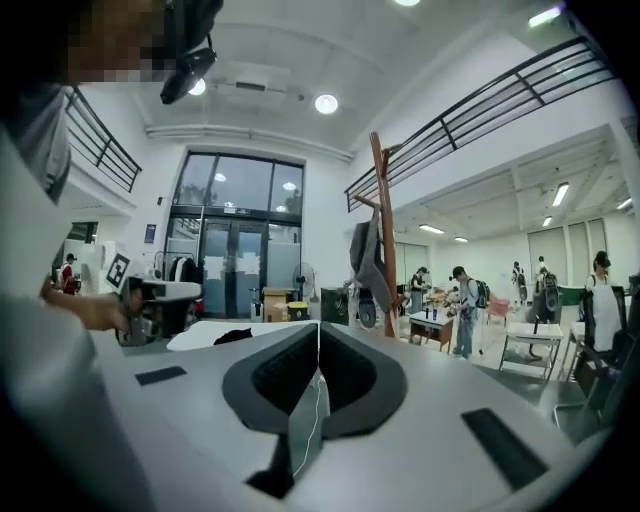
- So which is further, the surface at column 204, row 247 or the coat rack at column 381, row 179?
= surface at column 204, row 247
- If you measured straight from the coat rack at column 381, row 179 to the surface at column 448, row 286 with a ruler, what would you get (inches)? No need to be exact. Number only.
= 286
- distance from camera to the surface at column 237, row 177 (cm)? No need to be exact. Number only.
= 371
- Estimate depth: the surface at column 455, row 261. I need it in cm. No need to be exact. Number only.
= 498
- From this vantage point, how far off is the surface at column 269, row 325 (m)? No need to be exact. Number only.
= 1.29
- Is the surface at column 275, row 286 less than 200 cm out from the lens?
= No.
